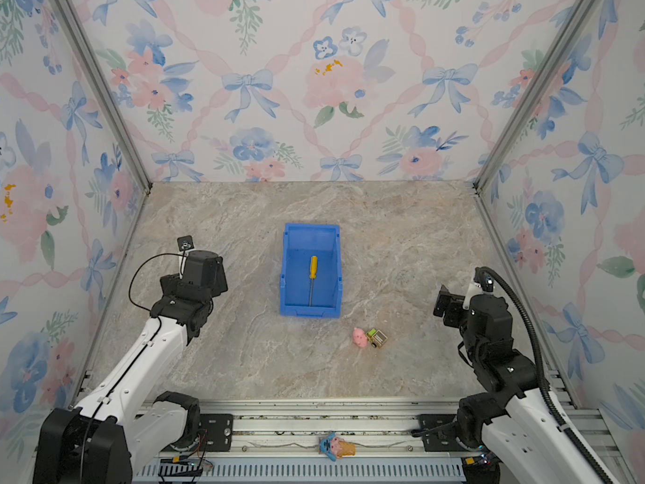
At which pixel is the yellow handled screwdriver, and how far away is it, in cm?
(314, 262), 101.0 cm
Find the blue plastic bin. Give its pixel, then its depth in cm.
(300, 296), 95.2 cm
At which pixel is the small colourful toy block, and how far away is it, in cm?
(376, 339), 85.2 cm
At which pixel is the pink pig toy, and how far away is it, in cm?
(359, 337), 86.1 cm
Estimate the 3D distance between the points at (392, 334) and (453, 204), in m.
0.522
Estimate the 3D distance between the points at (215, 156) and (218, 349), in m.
0.618
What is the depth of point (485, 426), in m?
0.638
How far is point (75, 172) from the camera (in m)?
0.870
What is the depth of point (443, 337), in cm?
89.3
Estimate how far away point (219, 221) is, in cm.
112.9
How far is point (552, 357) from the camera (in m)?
0.908
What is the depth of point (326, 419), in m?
0.788
